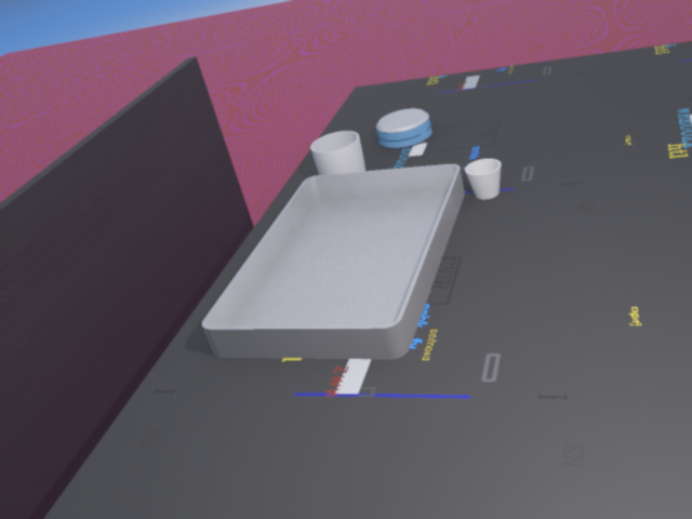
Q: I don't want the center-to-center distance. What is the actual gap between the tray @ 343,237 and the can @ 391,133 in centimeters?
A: About 15 centimetres
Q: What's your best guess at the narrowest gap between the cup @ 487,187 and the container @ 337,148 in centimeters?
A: About 18 centimetres
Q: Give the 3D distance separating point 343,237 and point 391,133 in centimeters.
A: About 27 centimetres
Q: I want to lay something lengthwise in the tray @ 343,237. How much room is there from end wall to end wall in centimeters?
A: About 35 centimetres
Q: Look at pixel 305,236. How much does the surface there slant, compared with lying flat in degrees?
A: About 0°
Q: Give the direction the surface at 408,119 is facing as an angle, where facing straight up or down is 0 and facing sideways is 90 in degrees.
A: About 1°
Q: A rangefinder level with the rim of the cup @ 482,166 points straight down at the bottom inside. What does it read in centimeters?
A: About 4 centimetres
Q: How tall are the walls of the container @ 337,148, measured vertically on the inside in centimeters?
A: About 6 centimetres
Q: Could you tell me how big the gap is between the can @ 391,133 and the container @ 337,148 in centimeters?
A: About 7 centimetres
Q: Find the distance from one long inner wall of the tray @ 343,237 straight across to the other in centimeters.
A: About 22 centimetres
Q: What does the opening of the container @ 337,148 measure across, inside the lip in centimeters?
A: About 7 centimetres
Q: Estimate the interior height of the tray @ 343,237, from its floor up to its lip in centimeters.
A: About 4 centimetres
